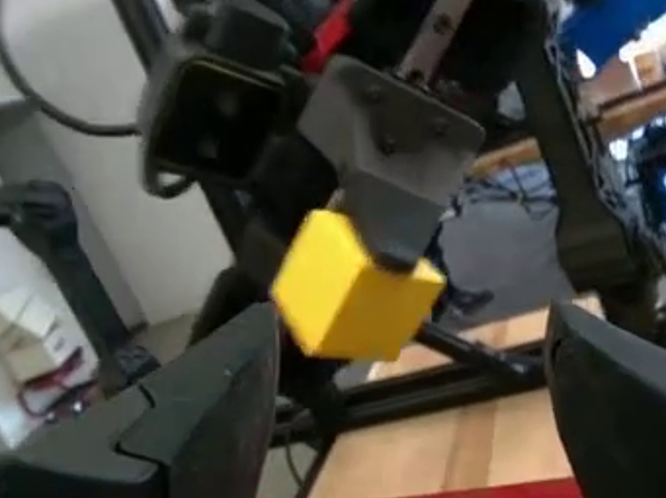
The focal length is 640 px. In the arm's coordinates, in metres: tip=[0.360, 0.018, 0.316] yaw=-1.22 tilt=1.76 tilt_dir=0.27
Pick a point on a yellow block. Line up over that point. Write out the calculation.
Yellow block: at (354, 307)
Going straight down, the gripper lands: below the image
Offset right in the image ≈ -0.017 m
Offset up in the image ≈ 0.058 m
Image right, in the arm's axes = (cos(yaw), sin(yaw)) = (cos(-1.22), sin(-1.22)) = (0.344, -0.939)
Image up, in the arm's axes = (-sin(yaw), cos(yaw)) = (0.939, 0.344)
Move = offset right * image right + offset up * image up = -0.017 * (0.344, -0.939) + 0.058 * (0.939, 0.344) = (0.049, 0.036) m
New position = tip + move = (0.360, 0.018) + (0.049, 0.036) = (0.409, 0.054) m
Length of the move = sqrt(0.049^2 + 0.036^2) = 0.061 m
Lined up before the move (within 0.02 m)? 0.061 >= 0.02, so no
